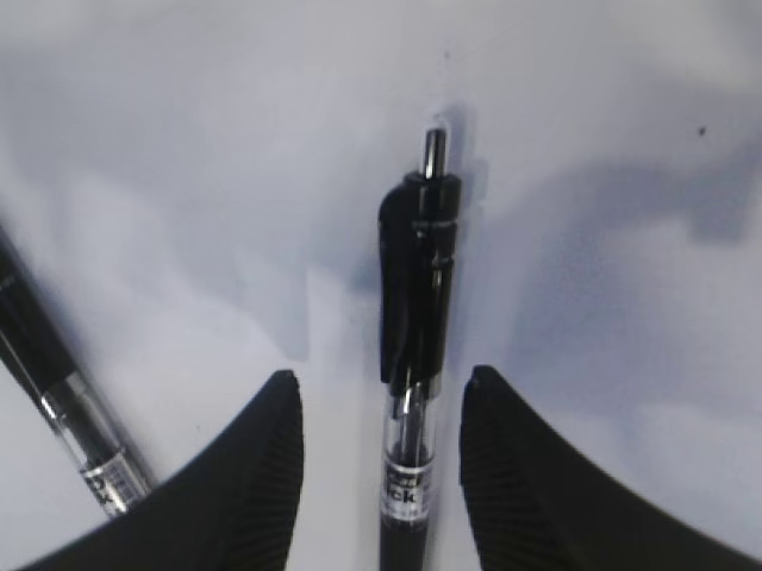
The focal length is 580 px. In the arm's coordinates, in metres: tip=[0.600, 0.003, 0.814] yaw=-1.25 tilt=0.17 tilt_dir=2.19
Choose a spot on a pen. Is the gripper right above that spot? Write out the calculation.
Pen: pixel (36, 356)
Spot straight below the gripper: (382, 363)
Error right in the image ~ -0.082 m
Error up in the image ~ -0.005 m
Image right, in the arm's axes = (cos(yaw), sin(yaw)) = (cos(-1.25), sin(-1.25)) = (0.315, -0.949)
Image up, in the arm's axes = (-sin(yaw), cos(yaw)) = (0.949, 0.315)
Move = error right * image right + error up * image up = -0.082 * (0.315, -0.949) + (-0.005) * (0.949, 0.315) = (-0.031, 0.076) m
New position = tip + move = (0.600, 0.003) + (-0.031, 0.076) = (0.569, 0.079) m
Distance to move = sqrt((-0.031)**2 + 0.076**2) = 0.082 m
Lined up (within 0.02 m)? 0.082 >= 0.02, so no
